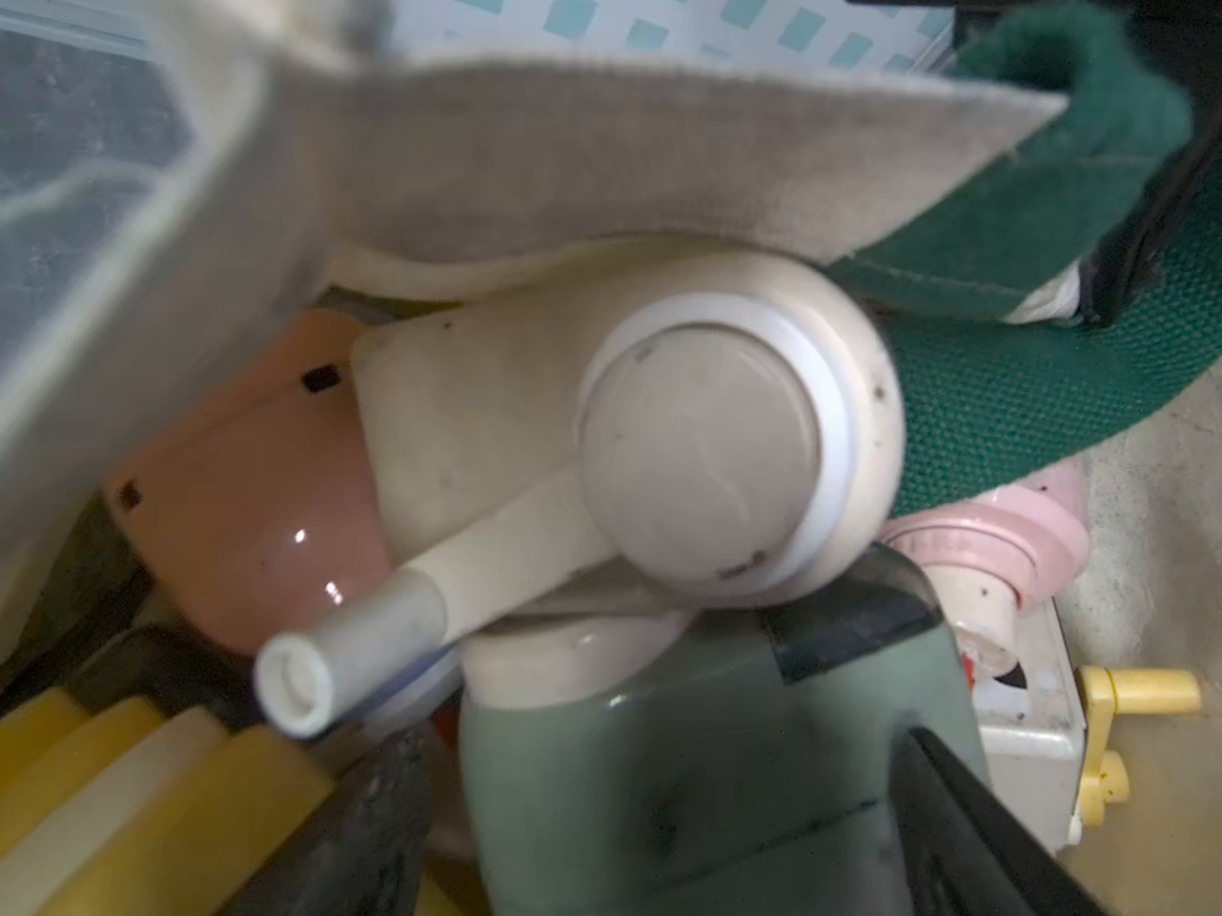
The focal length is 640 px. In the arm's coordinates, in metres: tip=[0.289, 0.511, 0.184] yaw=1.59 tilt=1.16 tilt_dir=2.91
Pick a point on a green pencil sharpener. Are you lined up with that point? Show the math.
Green pencil sharpener: at (702, 833)
Spot straight below the gripper: (665, 786)
Gap right in the image ≈ 0.008 m
Gap up in the image ≈ -0.005 m
Image right, in the arm's axes = (cos(yaw), sin(yaw)) = (cos(1.59), sin(1.59)) = (-0.019, 1.000)
Image up, in the arm's axes = (-sin(yaw), cos(yaw)) = (-1.000, -0.019)
Move = gap right × image right + gap up × image up = 0.008 × (-0.019, 1.000) + (-0.005) × (-1.000, -0.019) = (0.005, 0.008) m
New position = tip + move = (0.289, 0.511) + (0.005, 0.008) = (0.294, 0.519) m
Distance to move = √(0.005² + 0.008²) = 0.009 m
Lined up (within 0.02 m)? 0.009 < 0.02, so yes
